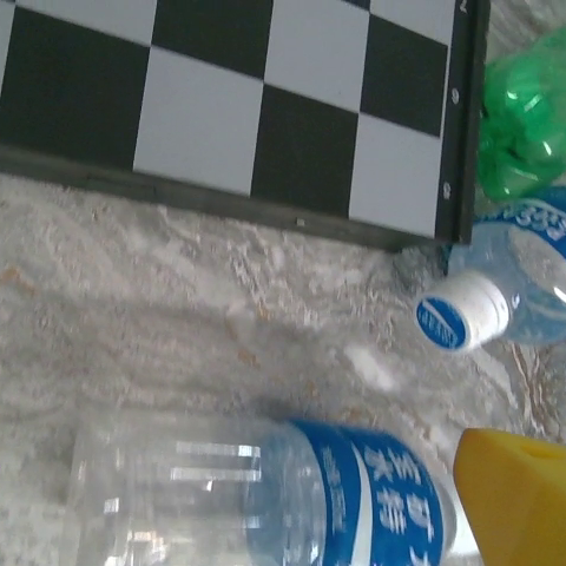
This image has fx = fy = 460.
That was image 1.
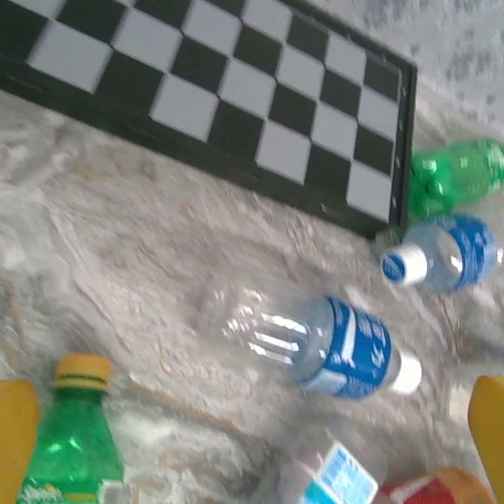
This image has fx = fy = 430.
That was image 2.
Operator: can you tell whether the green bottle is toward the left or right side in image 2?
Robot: right
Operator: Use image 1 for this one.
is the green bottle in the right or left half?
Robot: right
